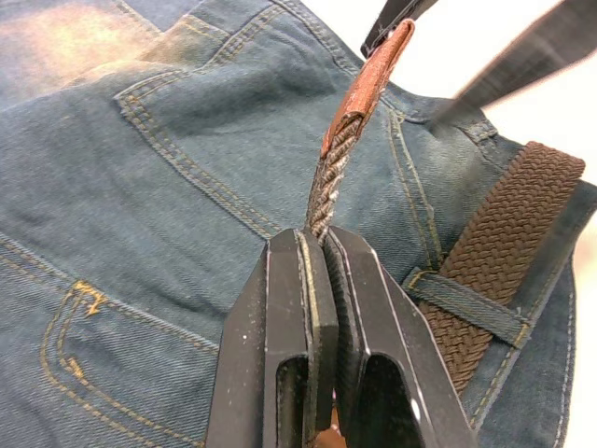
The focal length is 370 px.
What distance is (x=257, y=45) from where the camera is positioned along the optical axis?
0.265 metres

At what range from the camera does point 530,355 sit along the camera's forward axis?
0.160 m

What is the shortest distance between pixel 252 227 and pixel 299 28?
0.178 metres

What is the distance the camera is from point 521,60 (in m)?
0.094

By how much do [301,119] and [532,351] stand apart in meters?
0.184

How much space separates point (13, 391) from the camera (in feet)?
0.496

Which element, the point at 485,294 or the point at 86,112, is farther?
the point at 86,112

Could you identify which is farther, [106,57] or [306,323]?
[106,57]

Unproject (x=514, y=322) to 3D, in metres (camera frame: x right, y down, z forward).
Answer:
(0.092, 0.042, 0.154)

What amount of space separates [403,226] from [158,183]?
139 mm

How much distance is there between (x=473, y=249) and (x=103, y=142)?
207mm

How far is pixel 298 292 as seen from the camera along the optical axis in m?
0.066

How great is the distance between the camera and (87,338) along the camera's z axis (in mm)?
164

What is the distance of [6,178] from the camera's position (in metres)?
0.193

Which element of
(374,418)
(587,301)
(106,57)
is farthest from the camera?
(106,57)

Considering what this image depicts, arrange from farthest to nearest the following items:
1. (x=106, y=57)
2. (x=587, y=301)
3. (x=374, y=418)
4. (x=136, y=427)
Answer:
(x=106, y=57) > (x=587, y=301) > (x=136, y=427) > (x=374, y=418)

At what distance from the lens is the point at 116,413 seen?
0.490 ft

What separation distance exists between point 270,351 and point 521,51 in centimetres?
9.7

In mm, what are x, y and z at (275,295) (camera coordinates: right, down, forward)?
(-4, 13, 65)

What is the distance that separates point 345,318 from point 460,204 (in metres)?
0.164

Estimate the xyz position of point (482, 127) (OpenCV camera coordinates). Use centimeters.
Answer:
(11.9, -6.3, 23.5)

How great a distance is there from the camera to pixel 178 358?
16.1 centimetres

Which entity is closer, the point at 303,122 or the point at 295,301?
the point at 295,301
